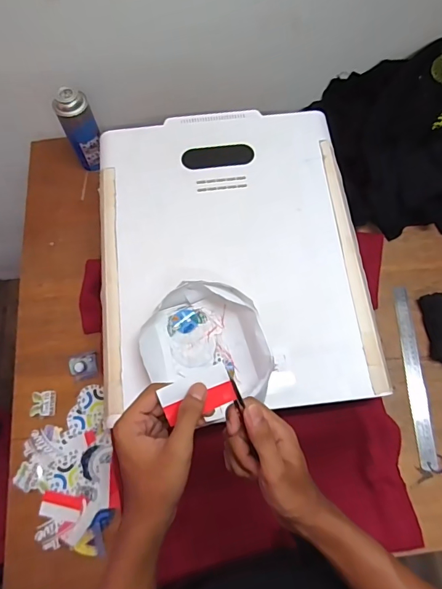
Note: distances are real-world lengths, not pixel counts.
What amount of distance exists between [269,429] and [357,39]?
2.787 feet

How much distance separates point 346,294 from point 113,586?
17.91 inches

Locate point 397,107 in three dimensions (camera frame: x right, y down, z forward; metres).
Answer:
(0.332, -0.353, 0.768)

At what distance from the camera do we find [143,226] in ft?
2.14

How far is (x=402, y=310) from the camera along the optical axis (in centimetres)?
76.9

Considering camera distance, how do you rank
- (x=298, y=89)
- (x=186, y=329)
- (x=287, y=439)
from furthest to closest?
(x=298, y=89) → (x=186, y=329) → (x=287, y=439)

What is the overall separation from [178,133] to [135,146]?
0.254ft

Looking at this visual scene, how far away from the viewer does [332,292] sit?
0.61m

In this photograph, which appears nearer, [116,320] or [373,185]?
[116,320]

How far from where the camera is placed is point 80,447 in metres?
0.68

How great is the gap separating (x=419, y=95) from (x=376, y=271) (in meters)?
0.34

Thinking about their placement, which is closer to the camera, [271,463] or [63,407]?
[271,463]

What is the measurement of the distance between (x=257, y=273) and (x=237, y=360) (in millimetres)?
144

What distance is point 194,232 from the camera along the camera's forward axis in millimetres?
654

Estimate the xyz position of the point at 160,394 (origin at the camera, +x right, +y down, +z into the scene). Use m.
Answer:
(-0.081, 0.134, 0.545)

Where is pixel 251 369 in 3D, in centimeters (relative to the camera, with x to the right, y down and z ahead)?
(4.2, 10.4, 56.2)

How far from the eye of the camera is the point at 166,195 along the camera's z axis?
2.199 feet

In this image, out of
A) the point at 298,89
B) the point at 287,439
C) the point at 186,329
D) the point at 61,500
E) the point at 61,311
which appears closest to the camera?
the point at 287,439

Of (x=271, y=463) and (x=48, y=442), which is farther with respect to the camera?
(x=48, y=442)

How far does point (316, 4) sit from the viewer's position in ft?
2.71

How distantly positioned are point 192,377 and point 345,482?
1.126 feet

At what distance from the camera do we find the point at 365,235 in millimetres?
811

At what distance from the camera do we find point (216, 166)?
68.7cm
